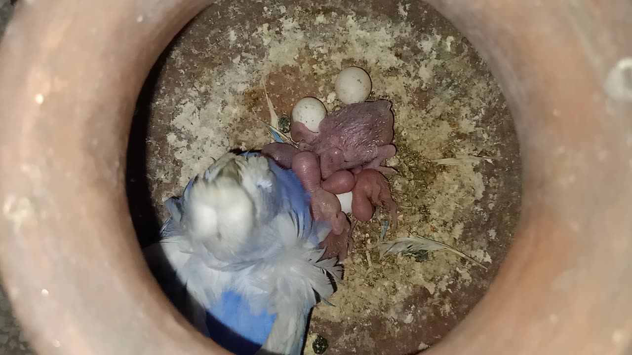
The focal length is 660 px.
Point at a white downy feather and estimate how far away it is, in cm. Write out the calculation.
Pixel: (419, 246)
Endpoints: (378, 246), (487, 268)
Apparent size = sqrt((487 - 378)^2 + (268 - 246)^2) = 111 px
Actual size: about 5.3 cm
Distance = focal length * actual size / apparent size = 660 * 5.3 / 111 = 31.5 cm
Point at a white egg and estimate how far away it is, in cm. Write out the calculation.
Pixel: (352, 85)
Endpoints: (345, 103), (360, 67)
Apparent size = sqrt((360 - 345)^2 + (103 - 67)^2) = 39 px
Actual size: about 1.8 cm
Distance = focal length * actual size / apparent size = 660 * 1.8 / 39 = 30.5 cm
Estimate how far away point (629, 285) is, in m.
0.21
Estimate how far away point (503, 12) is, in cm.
22.6
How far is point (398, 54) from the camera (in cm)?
32.0
